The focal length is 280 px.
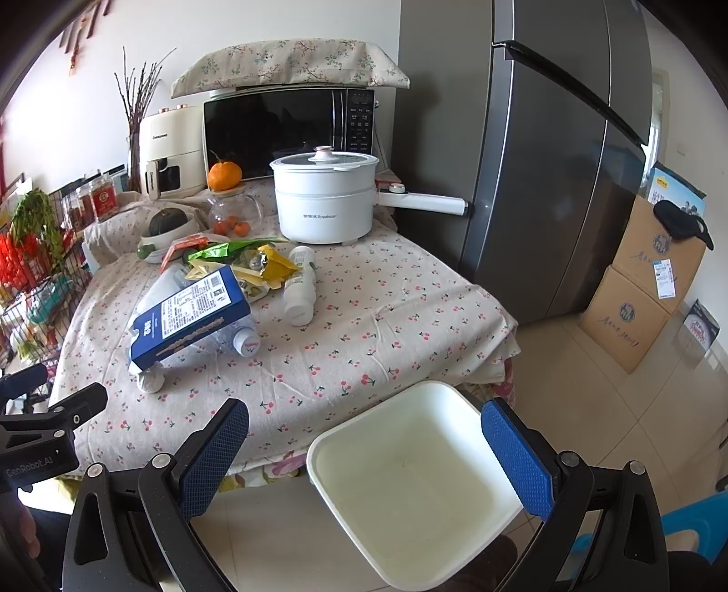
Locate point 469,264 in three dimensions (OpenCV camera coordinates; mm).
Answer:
(253, -137, 645)

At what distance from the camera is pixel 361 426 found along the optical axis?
337mm

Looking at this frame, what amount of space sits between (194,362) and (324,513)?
0.37 meters

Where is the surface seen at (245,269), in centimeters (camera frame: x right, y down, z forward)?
(-18.4, -7.7, 39.6)

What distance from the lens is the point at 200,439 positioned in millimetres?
76

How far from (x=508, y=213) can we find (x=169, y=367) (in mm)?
693

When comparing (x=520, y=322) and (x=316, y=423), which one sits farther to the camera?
(x=520, y=322)

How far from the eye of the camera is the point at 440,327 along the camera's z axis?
391 mm

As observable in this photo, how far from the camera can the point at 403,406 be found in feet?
1.22

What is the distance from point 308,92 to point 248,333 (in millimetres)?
617

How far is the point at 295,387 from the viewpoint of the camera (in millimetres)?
304

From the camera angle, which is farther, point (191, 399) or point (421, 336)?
point (421, 336)

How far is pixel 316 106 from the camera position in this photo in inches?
21.62

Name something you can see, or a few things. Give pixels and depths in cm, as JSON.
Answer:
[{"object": "nearby white pot", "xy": [326, 205], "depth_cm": 50.3}, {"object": "empty white bin", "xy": [409, 477], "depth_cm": 41.9}]

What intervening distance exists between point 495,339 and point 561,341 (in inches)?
26.32

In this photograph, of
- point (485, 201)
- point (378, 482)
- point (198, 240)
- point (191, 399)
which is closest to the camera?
point (191, 399)

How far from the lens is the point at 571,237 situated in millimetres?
651

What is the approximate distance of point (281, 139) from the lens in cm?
58.4
